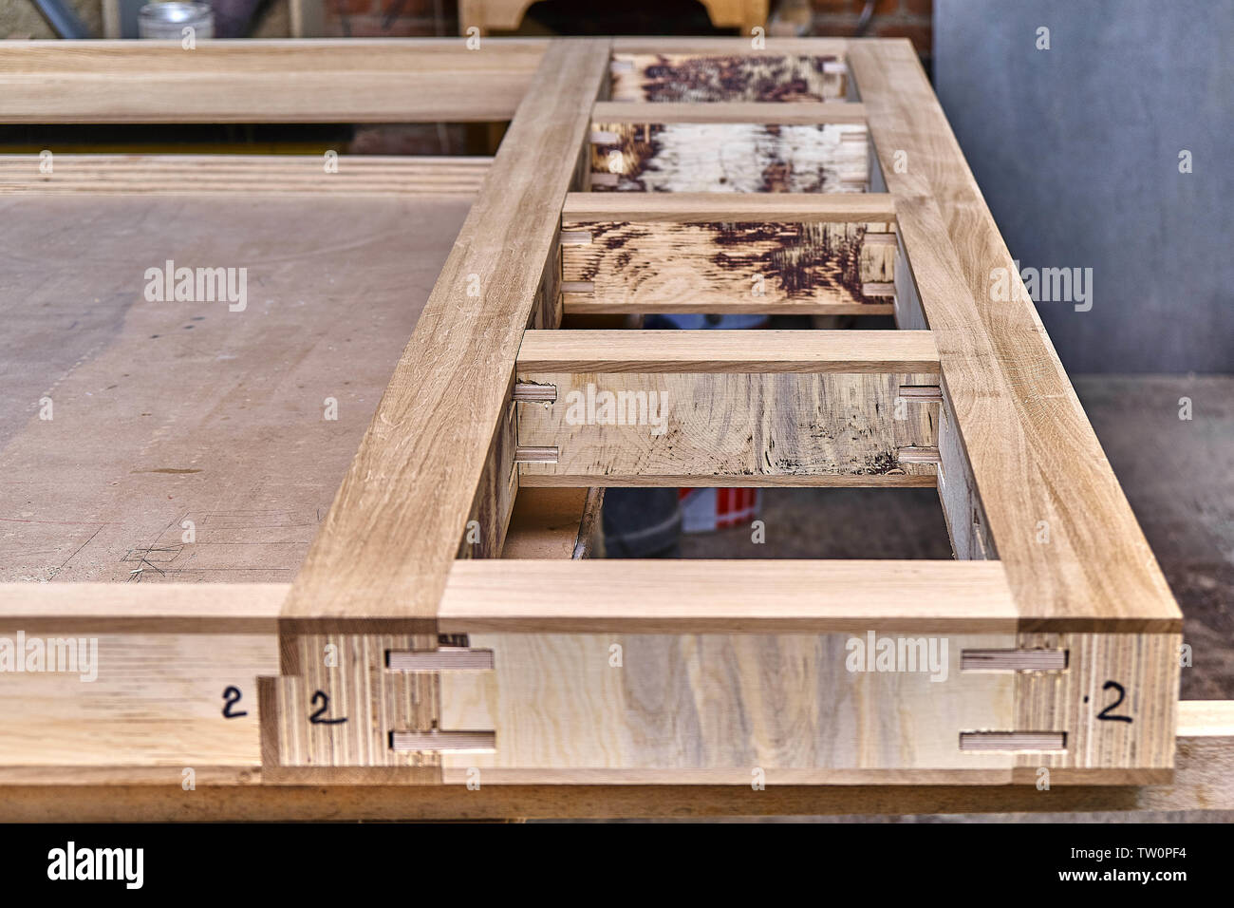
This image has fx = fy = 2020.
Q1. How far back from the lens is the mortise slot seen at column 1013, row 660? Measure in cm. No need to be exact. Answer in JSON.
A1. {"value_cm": 114}

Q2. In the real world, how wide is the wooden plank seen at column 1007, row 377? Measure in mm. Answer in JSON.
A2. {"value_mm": 76}

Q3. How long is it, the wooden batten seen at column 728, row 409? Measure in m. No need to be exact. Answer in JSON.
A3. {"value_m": 0.30}

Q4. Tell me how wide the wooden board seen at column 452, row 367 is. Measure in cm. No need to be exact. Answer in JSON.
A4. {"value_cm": 7}

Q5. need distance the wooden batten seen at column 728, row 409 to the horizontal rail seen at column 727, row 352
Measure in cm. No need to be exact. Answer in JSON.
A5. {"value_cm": 4}

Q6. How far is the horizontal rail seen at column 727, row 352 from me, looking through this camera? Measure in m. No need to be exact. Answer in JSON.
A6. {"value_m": 1.44}

